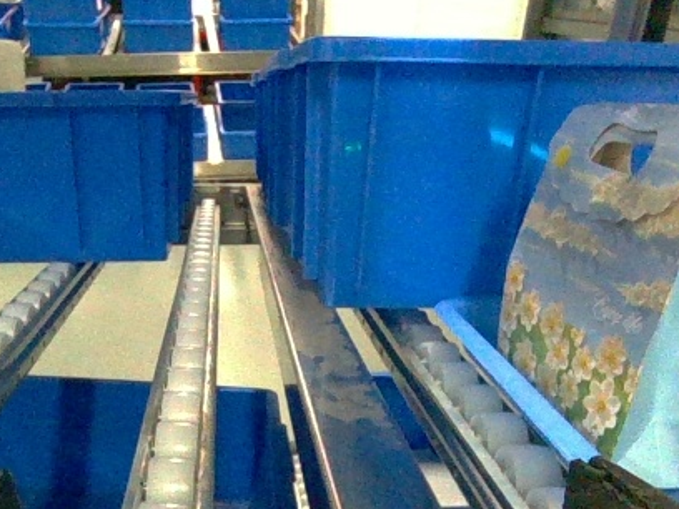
how far ahead along the gripper direction is the flower gift bag
[centimeters] 16.9cm
right shift needed to reach the flower gift bag? Yes
